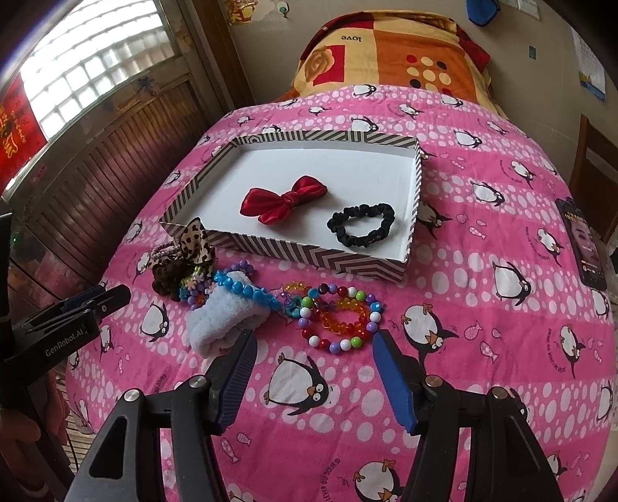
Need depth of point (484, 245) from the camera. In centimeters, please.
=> Around 21.6 cm.
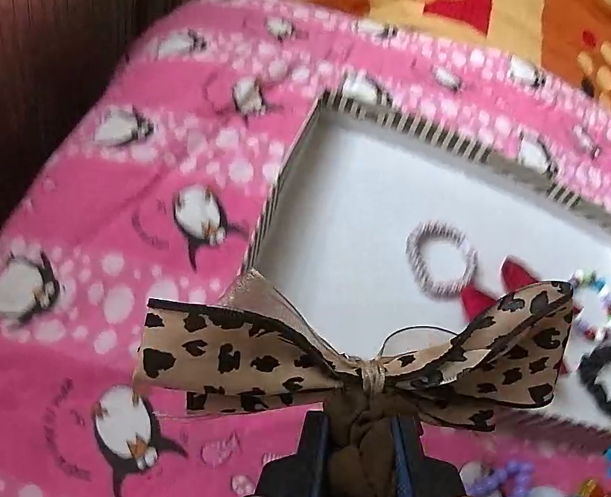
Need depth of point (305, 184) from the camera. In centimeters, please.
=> Around 30.9 cm.
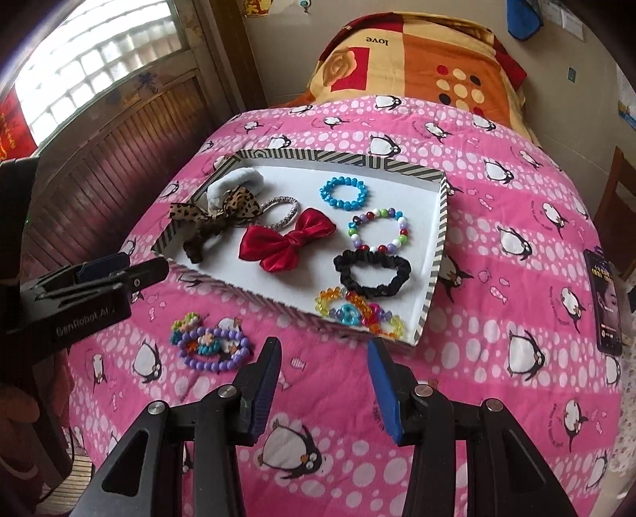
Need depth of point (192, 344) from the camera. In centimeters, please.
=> Around 22.6 cm.
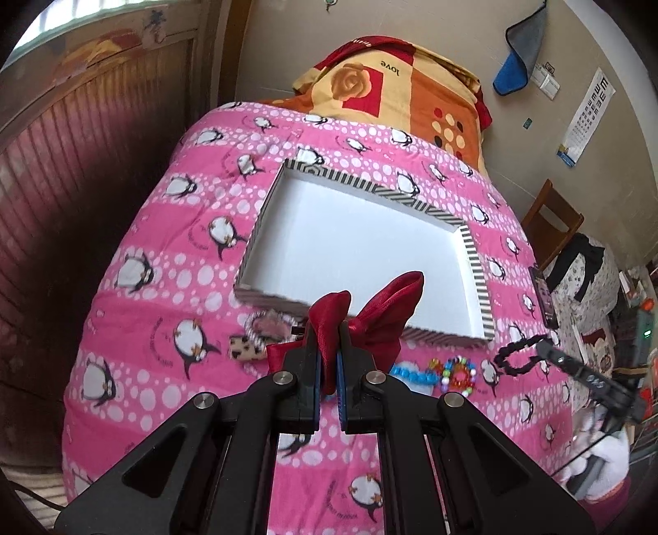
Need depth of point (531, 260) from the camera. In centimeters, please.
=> Around 50.3 cm.
